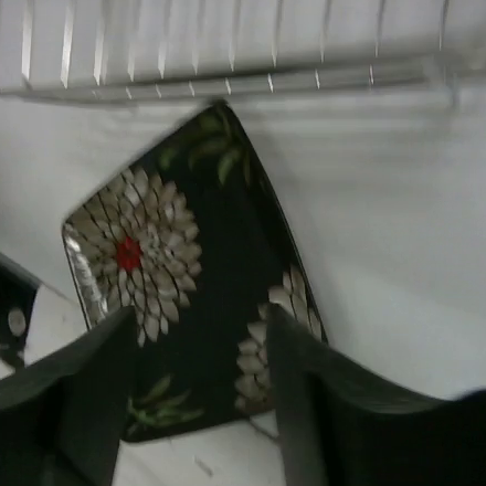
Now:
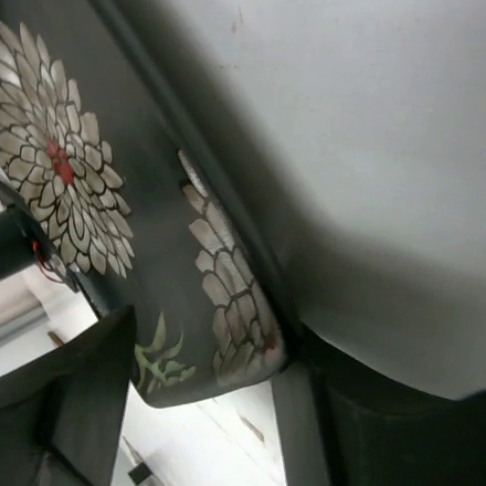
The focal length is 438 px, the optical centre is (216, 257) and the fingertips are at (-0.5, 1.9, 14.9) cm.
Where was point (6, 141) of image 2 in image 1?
[83, 225]
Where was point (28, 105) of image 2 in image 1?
[129, 215]
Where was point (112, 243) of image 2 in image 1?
[143, 318]
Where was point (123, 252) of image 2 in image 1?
[153, 327]
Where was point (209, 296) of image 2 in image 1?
[240, 368]
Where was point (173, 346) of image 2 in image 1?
[173, 398]
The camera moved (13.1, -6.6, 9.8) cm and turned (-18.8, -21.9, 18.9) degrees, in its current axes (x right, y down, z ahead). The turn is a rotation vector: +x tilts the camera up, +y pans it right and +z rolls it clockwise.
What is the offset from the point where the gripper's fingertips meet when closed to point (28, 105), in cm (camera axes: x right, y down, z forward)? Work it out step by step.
Match in image 1: (129, 215)
Lens distortion: small
With the camera's turn undone = (129, 215) rotated by (18.8, 21.9, -18.9) degrees = (262, 67)
Disparity in x = 262 - 28 = 234 px
Pixels from centre = 262 - 216 = 46 px
Depth = (focal length * move right - pixels from centre * move ahead) / disparity = (438 * 13.1 - 46 * 9.8) / 234 = (5737.8 - 450.8) / 234 = 5287 / 234 = 22.6 cm
Right of the camera = (x - centre x) * depth / focal length = (28 - 216) * 22.6 / 438 = -9.7 cm
Down from the camera = (y - centre y) * depth / focal length = (105 - 257) * 22.6 / 438 = -7.8 cm
From the fingertips = (right, down, depth) - fingertips = (-9.7, -7.8, 22.6) - (-0.5, 1.9, 14.9) = (-9.2, -9.7, 7.7) cm
Would closing now pinch that exact spot? no
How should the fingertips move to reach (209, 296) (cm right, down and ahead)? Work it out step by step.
Match in image 1: (240, 368)
Lens distortion: small
With the camera's turn undone = (240, 368) rotated by (18.8, 21.9, -18.9) degrees = (431, 182)
Disparity in x = 431 - 209 = 222 px
Pixels from centre = 431 - 216 = 215 px
Depth = (focal length * move right - pixels from centre * move ahead) / disparity = (438 * 13.1 - 215 * 9.8) / 222 = (5737.8 - 2107) / 222 = 3630.8 / 222 = 16.4 cm
Right of the camera = (x - centre x) * depth / focal length = (209 - 216) * 16.4 / 438 = -0.3 cm
Down from the camera = (y - centre y) * depth / focal length = (296 - 257) * 16.4 / 438 = 1.5 cm
From the fingertips = (right, down, depth) - fingertips = (-0.3, 1.5, 16.4) - (-0.5, 1.9, 14.9) = (0.2, -0.4, 1.5) cm
Would closing now pinch that exact spot? maybe
